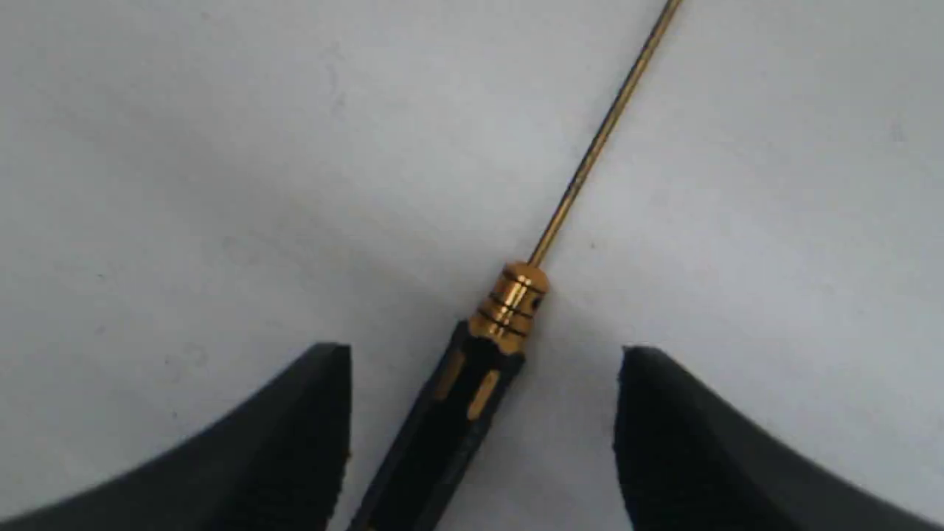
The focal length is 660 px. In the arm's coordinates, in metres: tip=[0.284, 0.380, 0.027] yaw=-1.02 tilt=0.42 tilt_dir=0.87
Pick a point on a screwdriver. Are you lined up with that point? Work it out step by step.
Screwdriver: pixel (447, 422)
Going straight down, the gripper lands at: (502, 365)
Offset right in the image ≈ -0.012 m
Offset up in the image ≈ -0.014 m
Image right, in the arm's axes = (cos(yaw), sin(yaw)) = (cos(-1.02), sin(-1.02)) = (0.523, -0.852)
Image up, in the arm's axes = (-sin(yaw), cos(yaw)) = (0.852, 0.523)
Move = offset right × image right + offset up × image up = -0.012 × (0.523, -0.852) + (-0.014) × (0.852, 0.523) = (-0.018, 0.003) m
Target = tip + move = (0.284, 0.380) + (-0.018, 0.003) = (0.266, 0.383) m
Length of the move = √((-0.018)² + 0.003²) = 0.018 m
Lined up (within 0.02 m)? 0.018 < 0.02, so yes
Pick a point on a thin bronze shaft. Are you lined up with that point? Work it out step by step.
Thin bronze shaft: pixel (591, 155)
Going straight down, the gripper lands at: (502, 365)
Offset right in the image ≈ 0.020 m
Offset up in the image ≈ 0.051 m
Image right, in the arm's axes = (cos(yaw), sin(yaw)) = (cos(-1.02), sin(-1.02)) = (0.523, -0.852)
Image up, in the arm's axes = (-sin(yaw), cos(yaw)) = (0.852, 0.523)
Move = offset right × image right + offset up × image up = 0.020 × (0.523, -0.852) + 0.051 × (0.852, 0.523) = (0.054, 0.010) m
Target = tip + move = (0.284, 0.380) + (0.054, 0.010) = (0.338, 0.390) m
Length of the move = √(0.054² + 0.010²) = 0.055 m
Lined up (within 0.02 m)? 0.055 ≥ 0.02, so no
